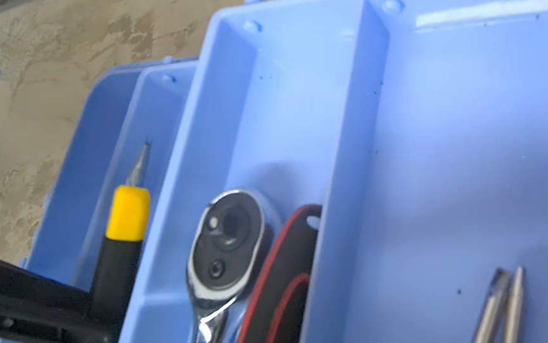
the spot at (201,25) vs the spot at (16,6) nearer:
The spot at (201,25)
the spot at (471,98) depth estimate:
12cm
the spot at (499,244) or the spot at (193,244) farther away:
The spot at (193,244)
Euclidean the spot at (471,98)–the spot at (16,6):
70cm
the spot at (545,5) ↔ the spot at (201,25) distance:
34cm
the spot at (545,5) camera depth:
11cm
